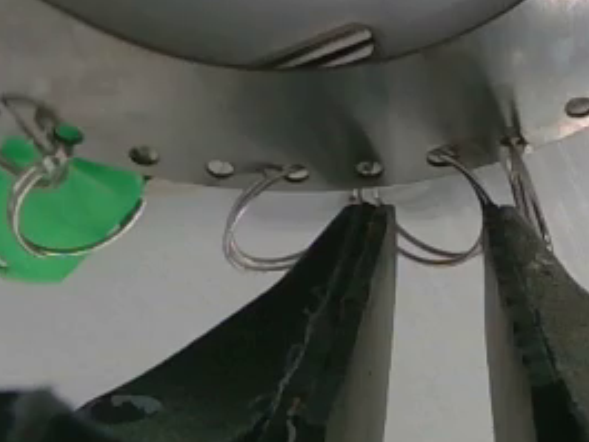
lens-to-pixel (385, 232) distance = 13.2 cm
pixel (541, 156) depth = 15.4 cm
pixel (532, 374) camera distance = 8.2 cm
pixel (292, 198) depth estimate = 17.3 cm
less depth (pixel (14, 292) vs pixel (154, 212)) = Pixel (154, 212)
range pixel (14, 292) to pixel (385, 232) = 10.6 cm
